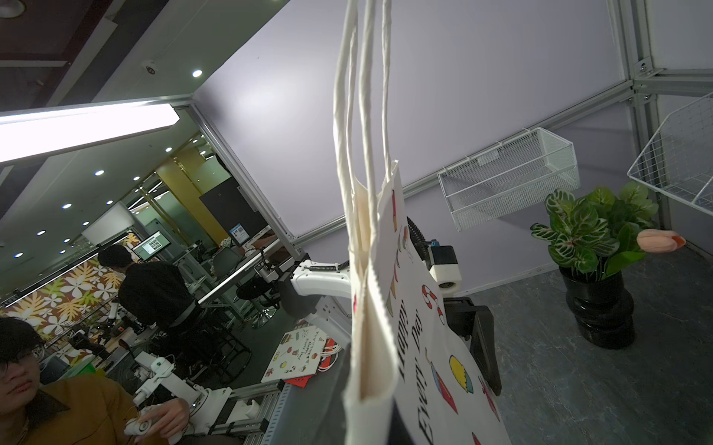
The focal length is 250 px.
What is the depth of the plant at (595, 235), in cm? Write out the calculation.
Real size ≈ 16.1 cm
Edges: (591, 192), (600, 280)
Size in pixels = √((600 - 591)² + (280 - 192)²) = 88 px
Distance = focal length · real size / size in pixels = 250 · 16.1 / 88 = 45.7 cm
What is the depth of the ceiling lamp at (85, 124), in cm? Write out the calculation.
Real size ≈ 7.9 cm
Edges: (82, 105), (90, 145)
Size in pixels = √((90 - 82)² + (145 - 105)²) = 41 px
Distance = focal length · real size / size in pixels = 250 · 7.9 / 41 = 48.2 cm
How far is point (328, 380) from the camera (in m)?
0.82
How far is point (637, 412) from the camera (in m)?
0.43
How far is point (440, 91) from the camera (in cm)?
63.4
